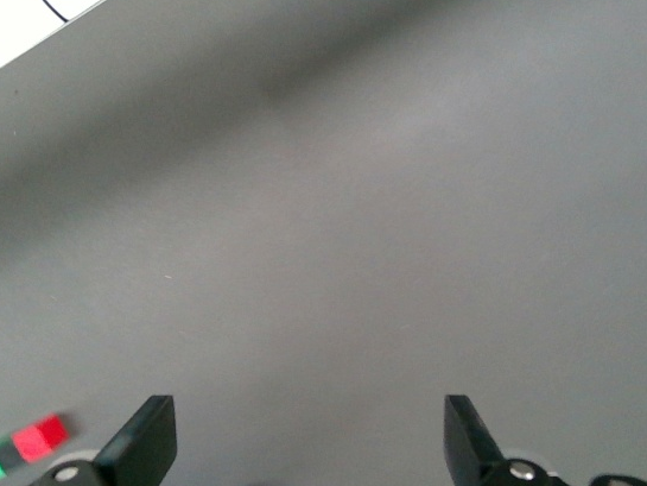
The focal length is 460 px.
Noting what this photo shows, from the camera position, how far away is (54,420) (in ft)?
1.904

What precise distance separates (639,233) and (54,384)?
2.438 ft

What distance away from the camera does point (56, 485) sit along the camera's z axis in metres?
0.103

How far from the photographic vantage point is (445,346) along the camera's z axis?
1.834ft

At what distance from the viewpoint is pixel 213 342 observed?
565 mm

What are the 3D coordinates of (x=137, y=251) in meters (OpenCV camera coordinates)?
(-0.225, 0.010, 0.556)

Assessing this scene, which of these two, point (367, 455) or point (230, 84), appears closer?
point (230, 84)

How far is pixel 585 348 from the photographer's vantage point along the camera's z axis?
554 mm

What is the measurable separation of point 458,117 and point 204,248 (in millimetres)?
337

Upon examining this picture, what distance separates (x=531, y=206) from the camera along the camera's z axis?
53.9 cm

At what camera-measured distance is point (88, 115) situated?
1.777 ft

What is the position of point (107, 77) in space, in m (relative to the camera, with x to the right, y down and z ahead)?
(-0.251, -0.192, 0.537)

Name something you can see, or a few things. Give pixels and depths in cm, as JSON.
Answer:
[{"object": "red cube", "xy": [40, 437], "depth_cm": 56.6}]

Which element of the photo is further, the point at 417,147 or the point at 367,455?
the point at 367,455

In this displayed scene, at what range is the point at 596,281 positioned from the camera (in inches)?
21.49

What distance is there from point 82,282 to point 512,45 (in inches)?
22.85

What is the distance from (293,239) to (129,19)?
0.314m
